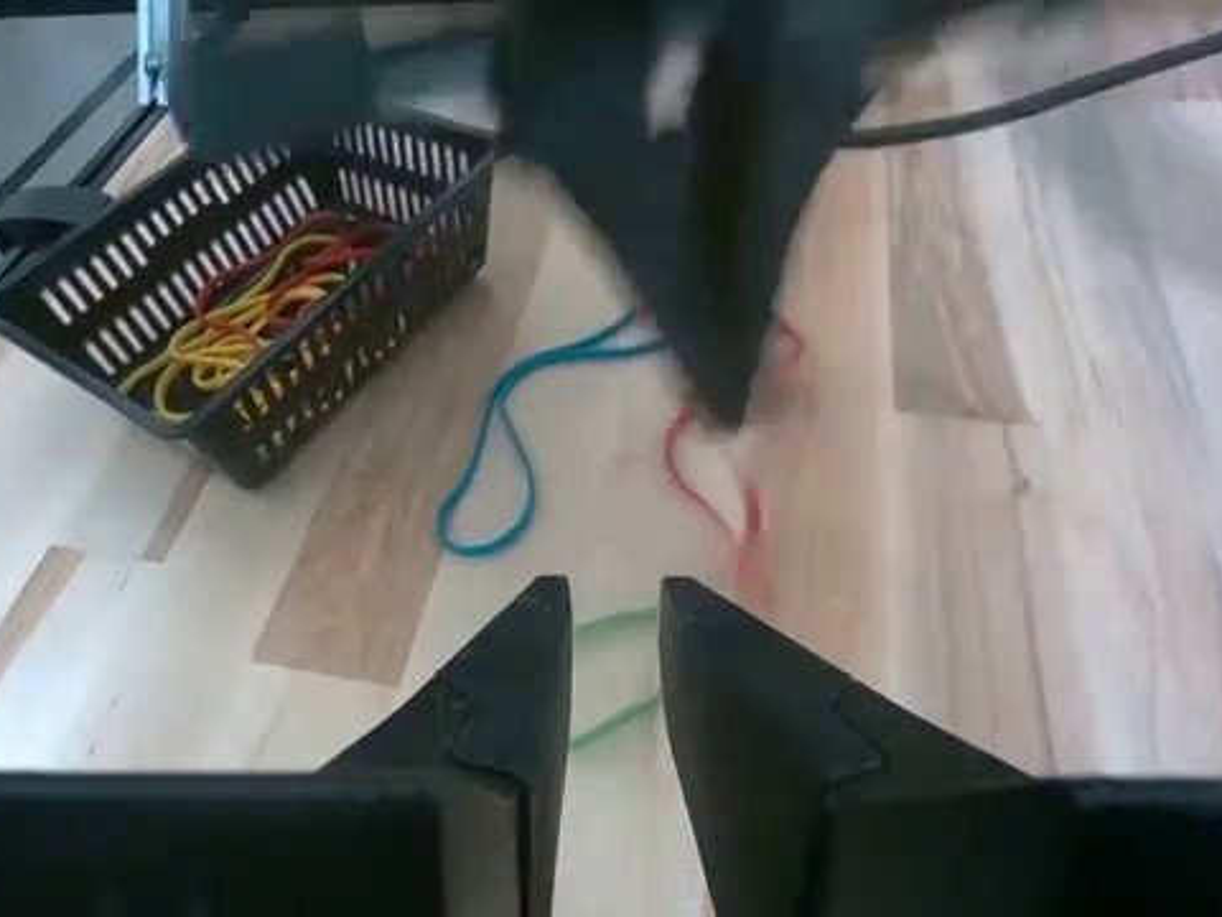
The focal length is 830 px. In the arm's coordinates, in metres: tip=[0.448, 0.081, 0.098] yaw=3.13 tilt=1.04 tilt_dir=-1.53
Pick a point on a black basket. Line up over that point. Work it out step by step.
Black basket: pixel (95, 304)
Where the gripper would land: (629, 835)
Error right in the picture ≈ -0.178 m
Error up in the picture ≈ 0.173 m
Picture right, in the arm's axes = (cos(yaw), sin(yaw)) = (cos(3.13), sin(3.13)) = (-1.000, 0.012)
Picture up, in the arm's axes = (-sin(yaw), cos(yaw)) = (-0.012, -1.000)
Move = error right × picture right + error up × picture up = -0.178 × (-1.000, 0.012) + 0.173 × (-0.012, -1.000) = (0.176, -0.175) m
Goal = tip + move = (0.448, 0.081) + (0.176, -0.175) = (0.624, -0.094) m
Length of the move = √(0.176² + (-0.175)²) = 0.248 m
Lined up already (within 0.02 m)? 0.248 ≥ 0.02, so no
